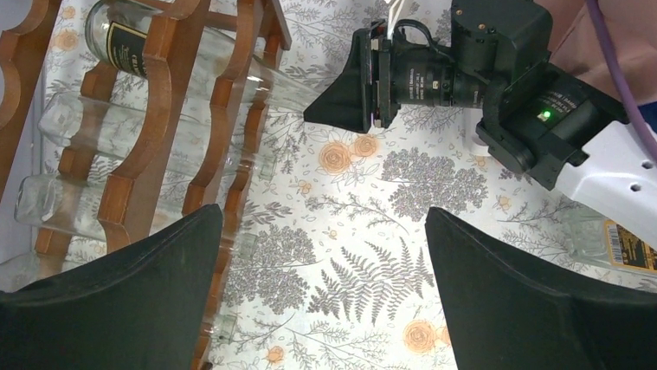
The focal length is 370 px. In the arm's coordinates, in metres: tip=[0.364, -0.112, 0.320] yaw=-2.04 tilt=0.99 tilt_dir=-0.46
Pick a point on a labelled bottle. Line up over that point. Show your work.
Labelled bottle: pixel (628, 244)
Where the gripper would land: (334, 210)
Gap right in the image ≈ 0.307 m
Gap up in the image ≈ -0.036 m
Image right, in the arm's axes = (cos(yaw), sin(yaw)) = (cos(-2.04), sin(-2.04)) = (-0.452, -0.892)
Image up, in the arm's axes = (-sin(yaw), cos(yaw)) = (0.892, -0.452)
Move = gap right * image right + gap up * image up = 0.307 * (-0.452, -0.892) + (-0.036) * (0.892, -0.452) = (-0.171, -0.258) m
New position = tip + move = (0.364, -0.112) + (-0.171, -0.258) = (0.193, -0.370) m
Length of the move = sqrt((-0.171)^2 + (-0.258)^2) = 0.310 m
Lined up to begin with (within 0.02 m)? 0.310 >= 0.02, so no
